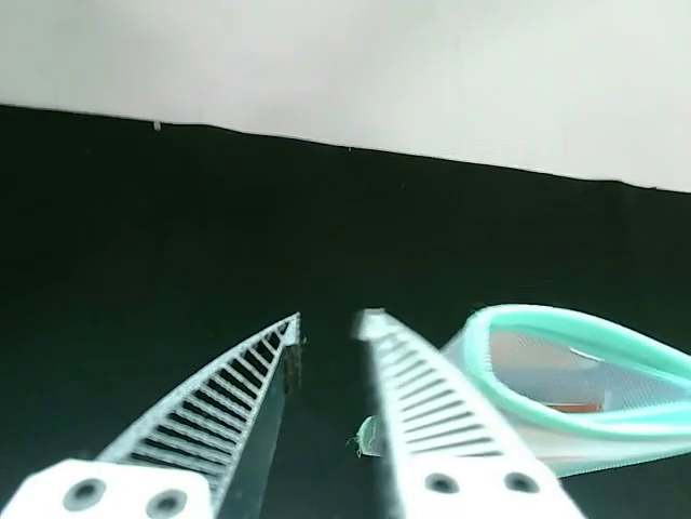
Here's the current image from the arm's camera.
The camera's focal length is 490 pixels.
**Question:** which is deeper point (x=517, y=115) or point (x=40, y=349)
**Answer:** point (x=517, y=115)

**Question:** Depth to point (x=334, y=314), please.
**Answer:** about 39.7 centimeters

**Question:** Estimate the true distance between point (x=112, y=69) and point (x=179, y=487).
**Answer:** about 42.1 centimeters

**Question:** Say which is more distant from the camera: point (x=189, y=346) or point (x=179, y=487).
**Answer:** point (x=189, y=346)

